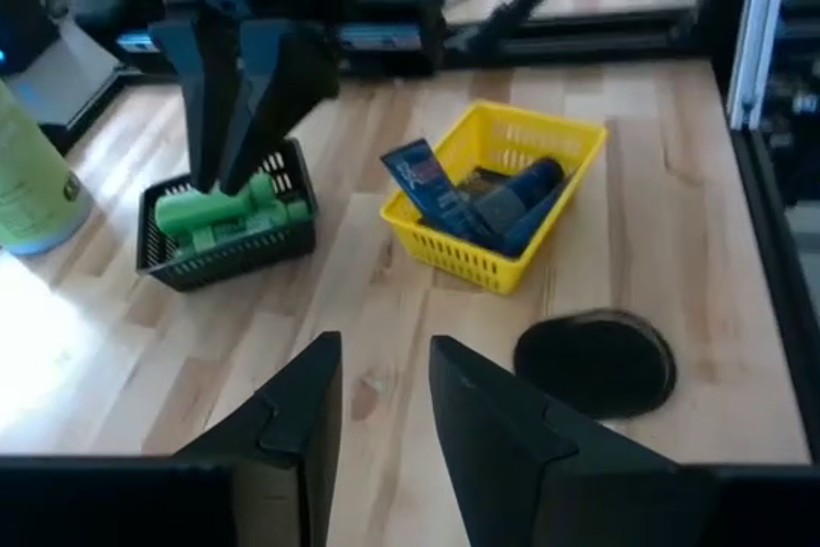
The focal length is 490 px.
the yellow basket at <503, 135> forward distance from tips along the approach axis (mm)	348
gripper-closest of the black round disc at <594, 356> and the black basket at <286, 242>	black round disc
the yellow basket at <503, 135> L/R of the fingertips	right
Vertical direction from the gripper axis to the yellow basket at <503, 135> in wrist view	up
